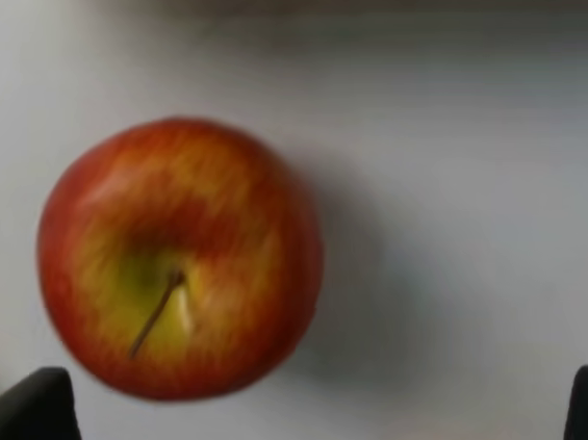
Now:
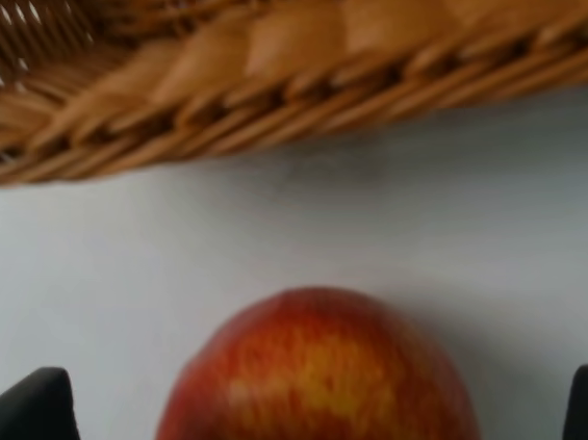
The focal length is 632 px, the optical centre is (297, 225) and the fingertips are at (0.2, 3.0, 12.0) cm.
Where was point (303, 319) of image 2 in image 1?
[187, 128]
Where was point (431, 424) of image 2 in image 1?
[275, 216]
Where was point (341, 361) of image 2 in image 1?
[211, 156]
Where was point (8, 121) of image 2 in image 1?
out of view
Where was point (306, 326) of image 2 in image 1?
[189, 130]
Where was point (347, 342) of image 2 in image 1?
[219, 145]
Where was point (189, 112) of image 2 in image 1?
out of view
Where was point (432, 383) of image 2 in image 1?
[284, 191]
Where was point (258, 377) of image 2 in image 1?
[139, 157]
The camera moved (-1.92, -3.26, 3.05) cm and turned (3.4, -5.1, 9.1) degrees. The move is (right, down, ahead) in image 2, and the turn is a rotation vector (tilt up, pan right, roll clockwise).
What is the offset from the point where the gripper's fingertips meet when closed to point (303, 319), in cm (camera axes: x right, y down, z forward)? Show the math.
Same point in image 1: (187, 128)
Lens distortion: small
With the camera's turn undone = (187, 128) rotated by (-3.4, 5.1, -9.1) degrees = (234, 181)
Shift in y = 181 - 319 = -138 px
Pixels from centre = 181 - 225 = -44 px
Depth = (focal length * move down - pixels from centre * move ahead) / shift = (632 * (-3.26) - (-44) * 3.05) / (-138) = (-2060.32 - (-134.2)) / (-138) = -1926.12 / (-138) = 14.0 cm
Right of the camera = (x - centre x) * depth / focal length = (303 - 297) * 14.0 / 632 = 0.1 cm
Down from the camera = (y - centre y) * depth / focal length = (319 - 225) * 14.0 / 632 = 2.1 cm
Offset = (right, down, depth) - fingertips = (0.1, 2.1, 14.0) - (0.2, 3.0, 12.0) = (-0.1, -0.9, 2.0) cm
Would the fingertips close on that exact spot? no
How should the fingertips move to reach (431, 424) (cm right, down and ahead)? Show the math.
Same point in image 1: (275, 216)
Lens distortion: small
With the camera's turn undone = (275, 216) rotated by (-3.4, 5.1, -9.1) degrees = (333, 253)
Shift in y = 253 - 424 = -171 px
Pixels from centre = 253 - 225 = 28 px
Depth = (focal length * move down - pixels from centre * move ahead) / shift = (632 * (-3.26) - 28 * 3.05) / (-171) = (-2060.32 - 85.4) / (-171) = -2145.72 / (-171) = 12.5 cm
Right of the camera = (x - centre x) * depth / focal length = (431 - 297) * 12.5 / 632 = 2.7 cm
Down from the camera = (y - centre y) * depth / focal length = (424 - 225) * 12.5 / 632 = 3.9 cm
Offset = (right, down, depth) - fingertips = (2.7, 3.9, 12.5) - (0.2, 3.0, 12.0) = (2.5, 0.9, 0.5) cm
Would the fingertips close on that exact spot? maybe
